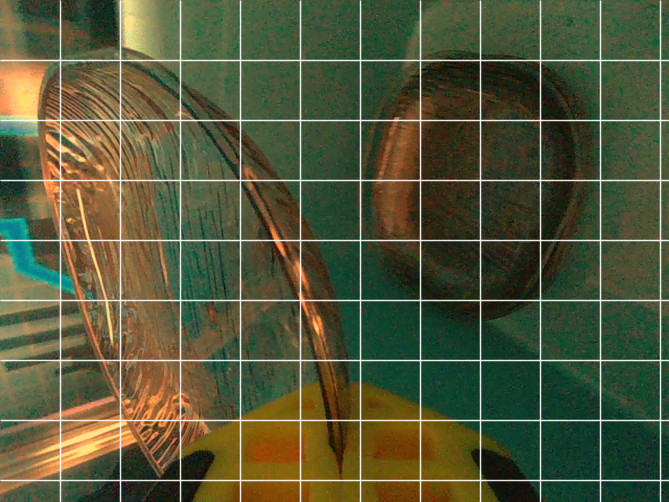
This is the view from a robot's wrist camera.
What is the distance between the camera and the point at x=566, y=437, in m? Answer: 0.185
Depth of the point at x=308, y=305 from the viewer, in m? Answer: 0.067
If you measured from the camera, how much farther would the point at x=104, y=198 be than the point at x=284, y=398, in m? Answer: 0.069
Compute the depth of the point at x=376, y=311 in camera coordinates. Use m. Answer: 0.258
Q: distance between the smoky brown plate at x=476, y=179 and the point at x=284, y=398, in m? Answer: 0.198
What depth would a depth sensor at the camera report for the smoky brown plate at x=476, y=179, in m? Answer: 0.241
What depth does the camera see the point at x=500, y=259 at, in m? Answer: 0.231
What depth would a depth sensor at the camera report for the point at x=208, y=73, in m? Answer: 0.221
